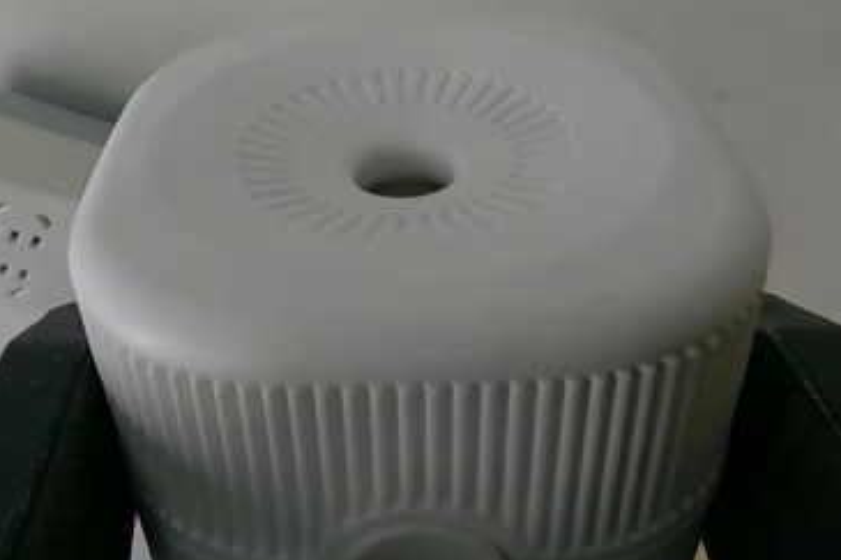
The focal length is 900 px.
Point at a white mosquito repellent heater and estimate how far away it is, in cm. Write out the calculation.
Pixel: (420, 282)
Edge pixels: (97, 360), (746, 351)
Span in the image = √((746 - 97)² + (360 - 351)²) = 649 px
True span ≈ 5.1 cm
Depth = focal length × true span / span in the image = 900 × 5.1 / 649 = 7.1 cm
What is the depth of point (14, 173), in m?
0.263
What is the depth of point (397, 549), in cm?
7.0
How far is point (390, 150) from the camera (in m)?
0.082
